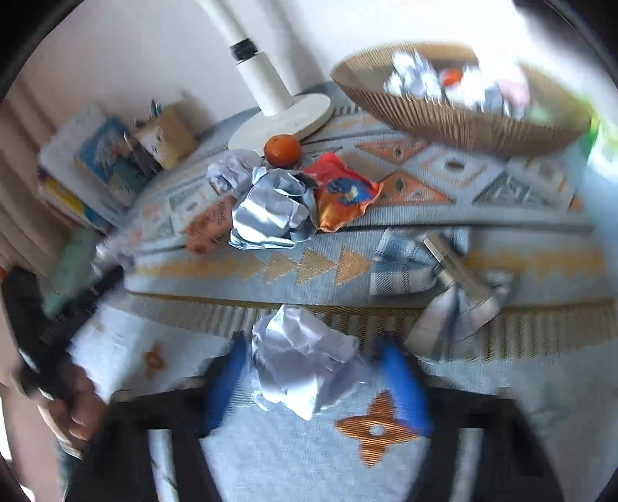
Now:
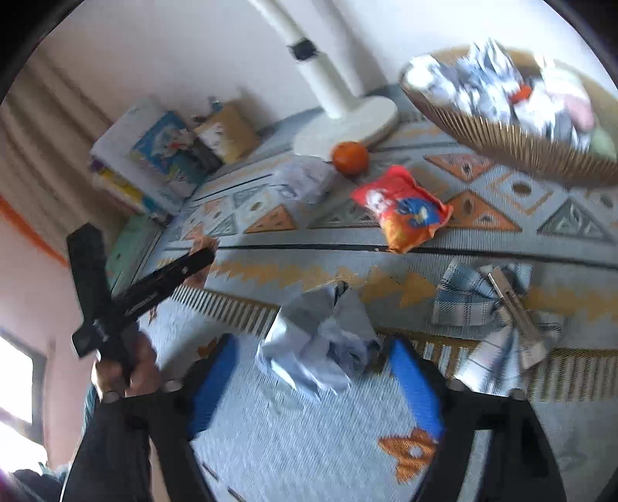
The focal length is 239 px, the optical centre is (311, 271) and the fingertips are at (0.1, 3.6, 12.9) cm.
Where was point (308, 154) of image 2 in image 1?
[243, 148]
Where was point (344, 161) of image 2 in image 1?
[277, 153]
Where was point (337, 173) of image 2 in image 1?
[270, 165]
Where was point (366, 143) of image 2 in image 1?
[300, 136]
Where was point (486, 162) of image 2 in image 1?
[418, 145]
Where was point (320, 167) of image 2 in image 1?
[254, 158]
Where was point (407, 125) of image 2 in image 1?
[340, 118]
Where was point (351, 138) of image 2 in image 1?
[285, 132]
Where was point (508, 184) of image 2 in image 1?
[440, 163]
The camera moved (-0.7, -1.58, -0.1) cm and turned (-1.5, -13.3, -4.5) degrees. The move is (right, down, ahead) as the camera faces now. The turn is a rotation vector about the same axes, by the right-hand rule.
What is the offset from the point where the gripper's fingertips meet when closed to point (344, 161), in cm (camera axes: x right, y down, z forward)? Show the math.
Same point in image 1: (277, 153)
Lens distortion: too large to triangulate
Depth by eye ≈ 21.1 cm
Right of the camera ≈ 3.1 cm
Down from the camera ≈ -10.6 cm
From the fingertips = (right, down, depth) - fingertips = (3.1, -10.6, 21.1) - (0.1, 3.6, 12.9) = (3.0, -14.2, 8.2) cm
Between the fingers? no
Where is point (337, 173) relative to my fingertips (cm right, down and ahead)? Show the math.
Same point in image 1: (270, 165)
Lens distortion: too large to triangulate
Depth by eye ≈ 22.5 cm
Right of the camera ≈ 2.6 cm
Down from the camera ≈ -9.9 cm
From the fingertips = (right, down, depth) - fingertips = (2.6, -9.9, 22.5) - (0.1, 3.6, 12.9) = (2.5, -13.5, 9.6) cm
Between the fingers? no
